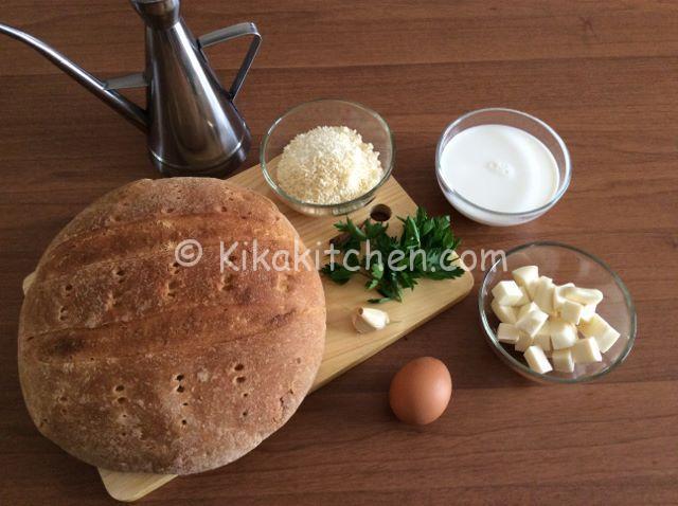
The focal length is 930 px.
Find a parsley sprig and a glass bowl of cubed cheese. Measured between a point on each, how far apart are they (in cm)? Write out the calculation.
Parsley sprig: at (395, 254), depth ≈ 71.4 cm
Glass bowl of cubed cheese: at (556, 313), depth ≈ 68.9 cm
Difference across the image ≈ 12.5 cm
Depth difference = 71.4 - 68.9 = 2.5 cm
Total distance = sqrt(difference across the image^2 + depth difference^2) = sqrt(12.5^2 + 2.5^2) = 12.7 cm
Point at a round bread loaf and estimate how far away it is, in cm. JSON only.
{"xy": [170, 328], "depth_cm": 62.8}
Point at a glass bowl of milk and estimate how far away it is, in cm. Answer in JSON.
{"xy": [501, 166], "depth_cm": 75.4}
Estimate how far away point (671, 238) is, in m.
0.75
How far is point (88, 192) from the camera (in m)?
0.78
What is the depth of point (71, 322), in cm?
63.3
